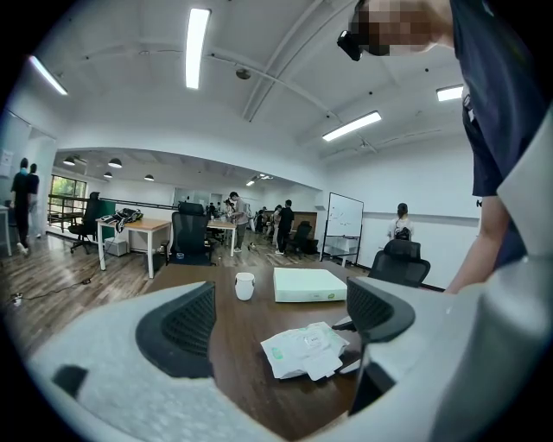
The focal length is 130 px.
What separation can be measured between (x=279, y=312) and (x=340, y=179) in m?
4.092

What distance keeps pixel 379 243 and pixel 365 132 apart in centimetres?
260.5

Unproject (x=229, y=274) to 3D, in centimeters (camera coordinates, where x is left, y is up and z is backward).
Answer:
(26.9, -30.4, -65.2)

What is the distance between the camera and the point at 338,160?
372.1cm

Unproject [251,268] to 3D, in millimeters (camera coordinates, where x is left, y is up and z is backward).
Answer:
(178, -313, -793)

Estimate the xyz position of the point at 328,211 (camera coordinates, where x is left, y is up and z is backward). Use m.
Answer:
(-1.000, 0.163, -2.515)

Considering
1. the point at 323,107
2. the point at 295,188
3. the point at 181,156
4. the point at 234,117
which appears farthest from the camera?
the point at 295,188

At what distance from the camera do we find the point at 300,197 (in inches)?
201.12

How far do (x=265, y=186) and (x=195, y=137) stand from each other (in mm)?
3126

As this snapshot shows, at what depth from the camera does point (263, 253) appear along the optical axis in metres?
3.497

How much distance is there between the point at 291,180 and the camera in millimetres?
3458

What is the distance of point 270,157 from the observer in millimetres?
3135

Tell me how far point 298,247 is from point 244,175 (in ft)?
10.947

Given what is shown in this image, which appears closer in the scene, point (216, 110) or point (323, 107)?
point (323, 107)

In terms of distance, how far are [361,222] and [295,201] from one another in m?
2.729

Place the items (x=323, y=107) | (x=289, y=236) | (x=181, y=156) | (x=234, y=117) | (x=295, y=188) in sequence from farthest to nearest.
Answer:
1. (x=295, y=188)
2. (x=289, y=236)
3. (x=234, y=117)
4. (x=181, y=156)
5. (x=323, y=107)

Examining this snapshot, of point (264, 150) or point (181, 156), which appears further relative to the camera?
point (264, 150)

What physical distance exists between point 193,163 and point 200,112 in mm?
2225

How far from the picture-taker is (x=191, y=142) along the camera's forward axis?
2260 mm

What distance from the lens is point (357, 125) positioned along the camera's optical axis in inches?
69.58

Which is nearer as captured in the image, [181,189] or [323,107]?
[323,107]

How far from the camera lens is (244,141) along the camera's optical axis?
9.214ft

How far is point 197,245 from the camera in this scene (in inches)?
63.81
